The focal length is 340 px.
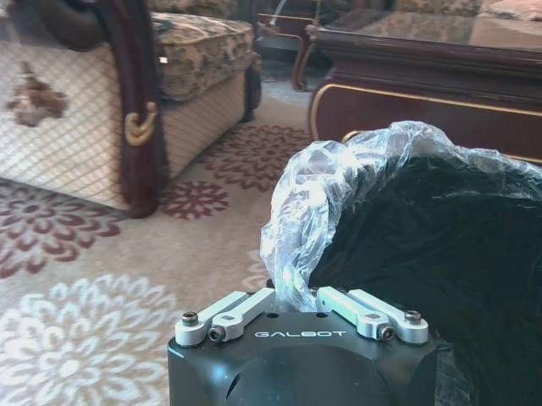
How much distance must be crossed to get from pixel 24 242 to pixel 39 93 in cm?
47.3

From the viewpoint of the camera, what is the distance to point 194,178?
1.188 m

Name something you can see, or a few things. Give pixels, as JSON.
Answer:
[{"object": "crinkled plastic liner", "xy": [339, 178]}]

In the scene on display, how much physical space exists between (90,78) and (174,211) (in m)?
0.422

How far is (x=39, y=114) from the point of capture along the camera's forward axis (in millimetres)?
589

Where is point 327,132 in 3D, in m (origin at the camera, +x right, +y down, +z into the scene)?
(0.133, -0.180, 0.798)

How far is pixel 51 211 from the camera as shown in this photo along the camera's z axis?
0.983 meters

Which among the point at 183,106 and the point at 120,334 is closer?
the point at 120,334

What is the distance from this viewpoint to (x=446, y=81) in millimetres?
654

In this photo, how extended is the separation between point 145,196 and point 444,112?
0.771 m

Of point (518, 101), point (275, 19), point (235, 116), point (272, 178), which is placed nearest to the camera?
point (518, 101)

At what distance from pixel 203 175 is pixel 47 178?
1.551 feet

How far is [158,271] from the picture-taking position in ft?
2.669

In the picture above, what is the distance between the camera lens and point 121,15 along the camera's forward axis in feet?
2.313

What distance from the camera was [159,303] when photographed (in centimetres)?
73.7

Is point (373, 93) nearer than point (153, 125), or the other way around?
point (373, 93)

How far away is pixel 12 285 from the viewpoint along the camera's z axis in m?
0.755

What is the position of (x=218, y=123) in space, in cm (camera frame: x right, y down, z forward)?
(-21.2, -33.1, 131.8)
